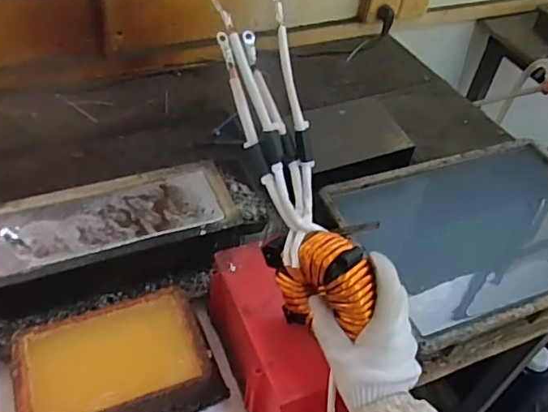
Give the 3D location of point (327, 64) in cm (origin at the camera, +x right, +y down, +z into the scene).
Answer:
(12.5, -33.3, 124.5)

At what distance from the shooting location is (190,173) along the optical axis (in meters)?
0.79

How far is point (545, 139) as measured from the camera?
6.779ft

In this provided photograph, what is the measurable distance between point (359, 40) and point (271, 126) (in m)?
0.89

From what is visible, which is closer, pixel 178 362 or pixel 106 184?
pixel 178 362

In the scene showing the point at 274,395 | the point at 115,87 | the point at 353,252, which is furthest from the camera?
the point at 115,87

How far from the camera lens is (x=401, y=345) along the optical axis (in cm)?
48.4

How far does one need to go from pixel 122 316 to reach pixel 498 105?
122.2cm

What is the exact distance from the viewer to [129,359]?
59.5 cm

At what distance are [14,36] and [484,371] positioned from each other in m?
1.24

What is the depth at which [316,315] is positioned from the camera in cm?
50.3

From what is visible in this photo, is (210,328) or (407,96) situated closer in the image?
(210,328)

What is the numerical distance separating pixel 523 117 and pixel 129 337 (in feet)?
6.44

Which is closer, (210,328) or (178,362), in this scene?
(178,362)

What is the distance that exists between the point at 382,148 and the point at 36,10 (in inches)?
27.03

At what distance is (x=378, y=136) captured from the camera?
90.9cm

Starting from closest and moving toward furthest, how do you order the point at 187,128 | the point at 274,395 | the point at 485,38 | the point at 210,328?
the point at 274,395 < the point at 210,328 < the point at 187,128 < the point at 485,38

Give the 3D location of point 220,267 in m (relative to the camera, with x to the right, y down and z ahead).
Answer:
(-0.064, 0.074, 0.640)

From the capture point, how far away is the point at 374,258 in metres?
0.49

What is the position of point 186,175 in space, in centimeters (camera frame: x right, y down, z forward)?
(-12.9, -4.5, 78.4)

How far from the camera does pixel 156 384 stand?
0.57 meters

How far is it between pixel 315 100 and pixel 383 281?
2.285ft

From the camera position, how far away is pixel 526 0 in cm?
144.8
